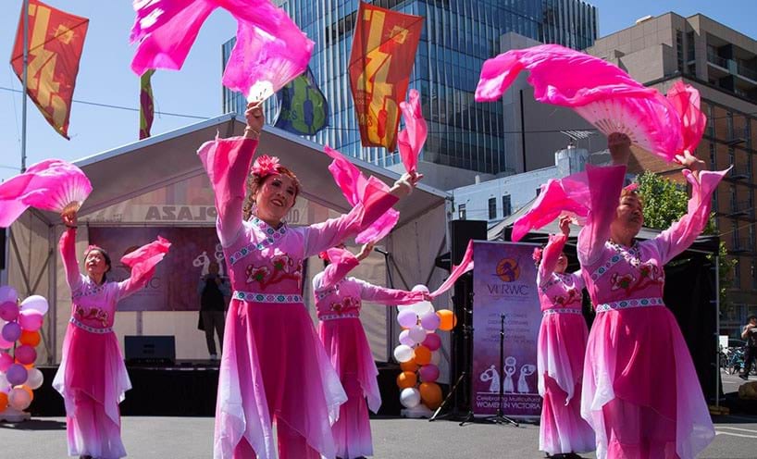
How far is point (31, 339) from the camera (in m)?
9.797
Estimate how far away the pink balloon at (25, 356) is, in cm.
975.0
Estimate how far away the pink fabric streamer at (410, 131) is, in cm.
367.0
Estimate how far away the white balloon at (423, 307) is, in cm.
1046.9
